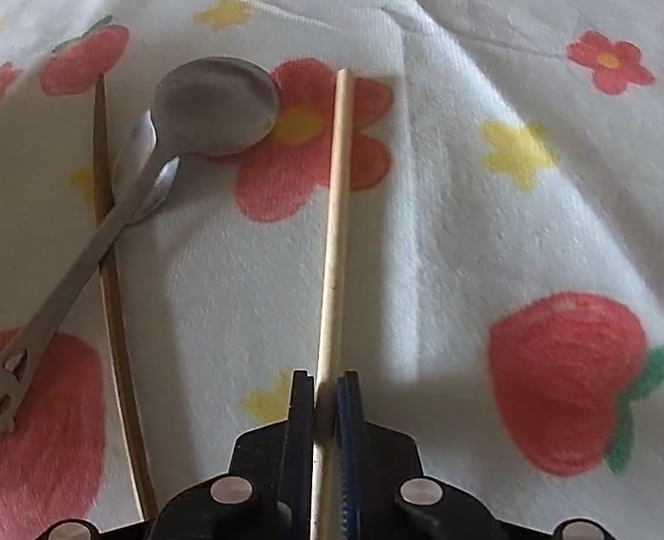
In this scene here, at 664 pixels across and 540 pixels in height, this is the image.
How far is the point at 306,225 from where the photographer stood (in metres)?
0.153

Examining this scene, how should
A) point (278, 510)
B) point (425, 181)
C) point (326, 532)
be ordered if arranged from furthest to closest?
1. point (425, 181)
2. point (326, 532)
3. point (278, 510)

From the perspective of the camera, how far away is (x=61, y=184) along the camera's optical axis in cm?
17.7

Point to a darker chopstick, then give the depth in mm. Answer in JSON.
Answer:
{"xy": [114, 301], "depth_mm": 150}

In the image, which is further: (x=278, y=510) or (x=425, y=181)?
(x=425, y=181)

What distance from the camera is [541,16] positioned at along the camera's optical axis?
18.0cm

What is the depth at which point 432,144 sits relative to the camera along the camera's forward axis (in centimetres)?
15.9

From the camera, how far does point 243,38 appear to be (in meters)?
0.196

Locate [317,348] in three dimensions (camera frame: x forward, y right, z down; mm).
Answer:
(136, -4, 21)

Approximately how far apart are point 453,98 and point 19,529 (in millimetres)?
199

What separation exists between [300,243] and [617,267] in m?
0.093

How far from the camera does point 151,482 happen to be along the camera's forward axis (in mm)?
126

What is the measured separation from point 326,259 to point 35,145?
0.141m

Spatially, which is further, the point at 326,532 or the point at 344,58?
the point at 344,58

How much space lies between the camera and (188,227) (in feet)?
0.522

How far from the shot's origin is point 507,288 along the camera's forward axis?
0.445ft

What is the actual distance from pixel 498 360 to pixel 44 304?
0.459 ft

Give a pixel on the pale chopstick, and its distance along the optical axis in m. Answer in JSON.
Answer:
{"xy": [333, 233], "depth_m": 0.148}

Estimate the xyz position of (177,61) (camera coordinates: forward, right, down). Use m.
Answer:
(0.197, -0.064, -0.086)

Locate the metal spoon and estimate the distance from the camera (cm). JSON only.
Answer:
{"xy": [125, 208], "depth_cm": 15.9}
